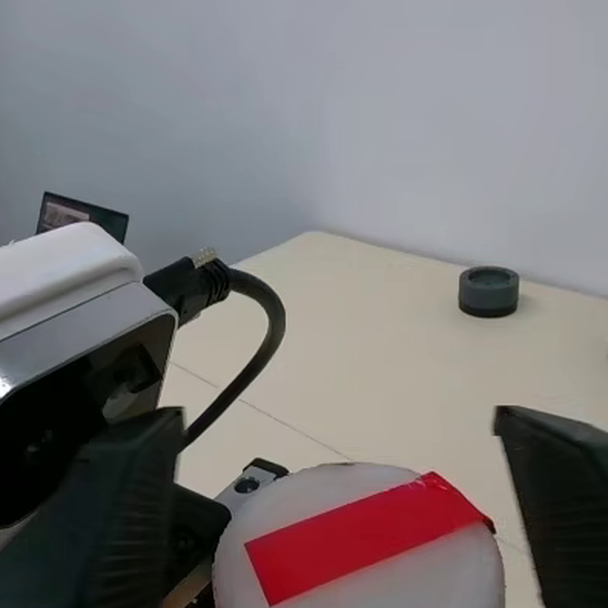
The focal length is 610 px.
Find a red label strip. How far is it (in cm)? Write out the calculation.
Pixel: (369, 530)
Edge pixels: (255, 572), (467, 499)
Size in the image = √((467 − 255)² + (572 − 499)²) = 224 px
True size ≈ 3.6 cm
Depth = focal length × true size ÷ size in the image = 610 × 3.6 ÷ 224 = 9.8 cm
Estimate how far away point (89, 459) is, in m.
0.080
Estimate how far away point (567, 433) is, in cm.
8.2
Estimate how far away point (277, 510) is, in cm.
10.2
